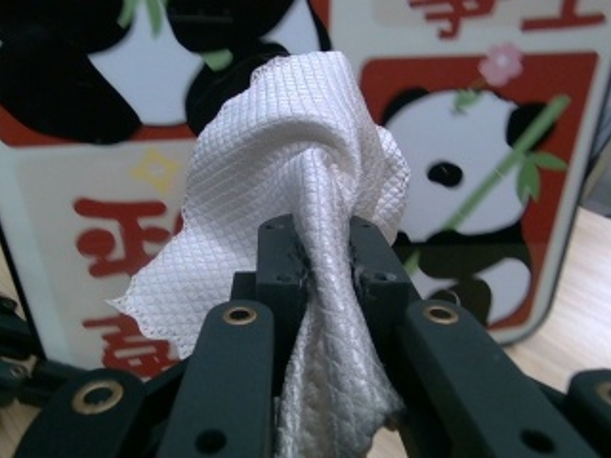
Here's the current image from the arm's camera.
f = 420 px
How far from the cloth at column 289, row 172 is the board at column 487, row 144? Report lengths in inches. About 6.3 inches.
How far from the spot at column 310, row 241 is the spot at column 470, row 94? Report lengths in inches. About 6.4 inches.
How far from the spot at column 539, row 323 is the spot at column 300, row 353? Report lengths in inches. About 10.6 inches.
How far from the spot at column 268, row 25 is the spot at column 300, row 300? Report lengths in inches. About 5.3 inches.
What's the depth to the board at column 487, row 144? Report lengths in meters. About 0.223 meters.
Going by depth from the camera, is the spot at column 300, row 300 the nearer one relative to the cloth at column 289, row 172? Yes.
